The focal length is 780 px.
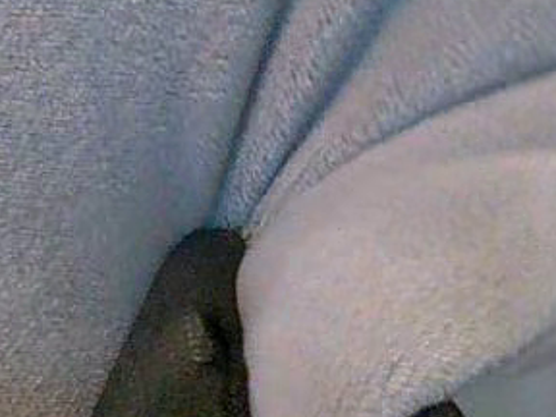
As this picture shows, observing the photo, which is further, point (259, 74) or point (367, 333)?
point (259, 74)

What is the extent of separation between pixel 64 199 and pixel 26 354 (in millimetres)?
16

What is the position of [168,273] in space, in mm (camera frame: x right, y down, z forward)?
(-11, 7, 81)

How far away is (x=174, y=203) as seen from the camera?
0.088m

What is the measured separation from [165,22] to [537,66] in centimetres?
3.7

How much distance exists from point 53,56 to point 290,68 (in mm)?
26

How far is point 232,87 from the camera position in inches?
3.41

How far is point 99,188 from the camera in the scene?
3.25 inches

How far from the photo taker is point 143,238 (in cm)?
8.7

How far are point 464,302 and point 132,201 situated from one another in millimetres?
38

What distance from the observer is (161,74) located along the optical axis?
0.273ft

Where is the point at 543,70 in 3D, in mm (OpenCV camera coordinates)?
(25, -13, 79)

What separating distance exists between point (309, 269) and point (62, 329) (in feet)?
0.089

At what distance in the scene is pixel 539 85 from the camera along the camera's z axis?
0.254 feet

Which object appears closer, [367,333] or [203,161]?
[367,333]

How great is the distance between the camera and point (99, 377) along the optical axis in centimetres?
8.3

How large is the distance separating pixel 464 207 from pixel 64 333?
0.042 meters

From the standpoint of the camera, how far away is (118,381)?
0.069 meters

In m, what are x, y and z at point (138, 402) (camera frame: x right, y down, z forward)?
(-0.012, 0.017, 0.066)

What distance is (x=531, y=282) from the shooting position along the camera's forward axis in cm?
6.7
